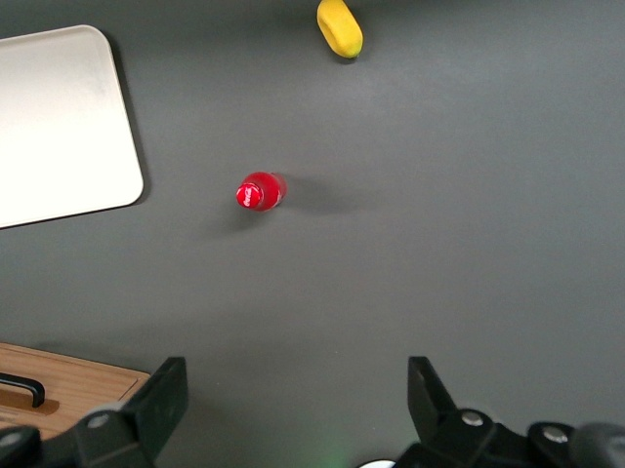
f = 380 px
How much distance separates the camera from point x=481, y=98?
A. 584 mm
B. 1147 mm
A.
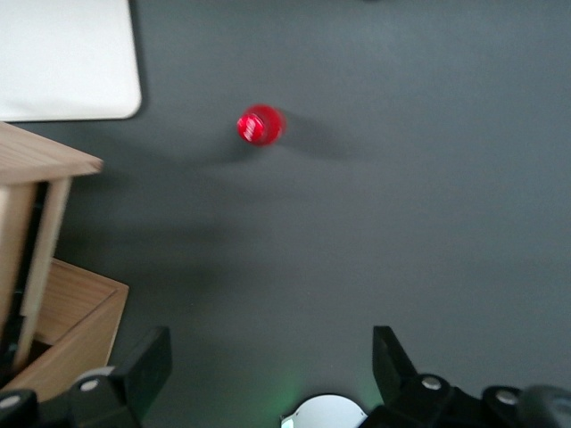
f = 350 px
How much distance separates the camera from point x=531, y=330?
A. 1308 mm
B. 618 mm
B.
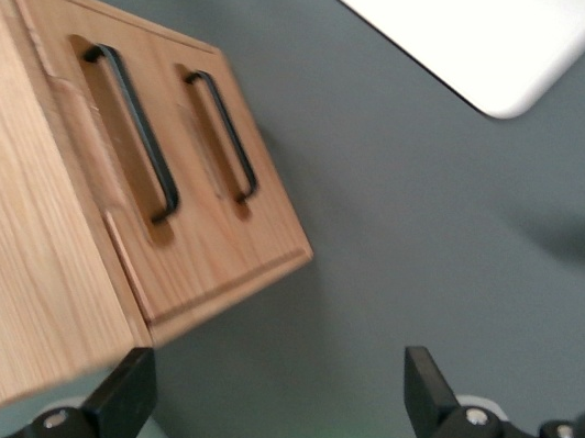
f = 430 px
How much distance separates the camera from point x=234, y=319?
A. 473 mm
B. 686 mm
B.
